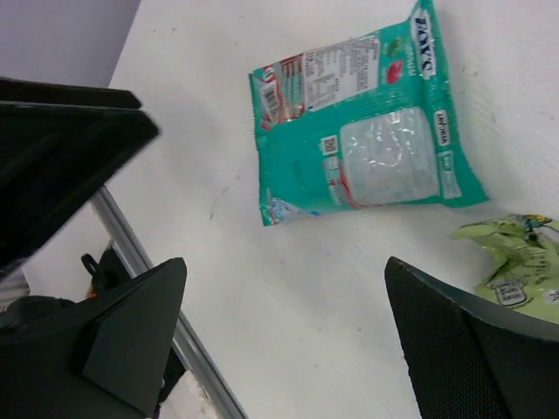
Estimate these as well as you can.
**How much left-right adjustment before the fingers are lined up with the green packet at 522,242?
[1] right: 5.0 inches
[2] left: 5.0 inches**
[1]

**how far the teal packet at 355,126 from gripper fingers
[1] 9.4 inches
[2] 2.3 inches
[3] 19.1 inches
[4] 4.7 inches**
[4]

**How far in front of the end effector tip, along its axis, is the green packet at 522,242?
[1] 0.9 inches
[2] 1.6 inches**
[1]

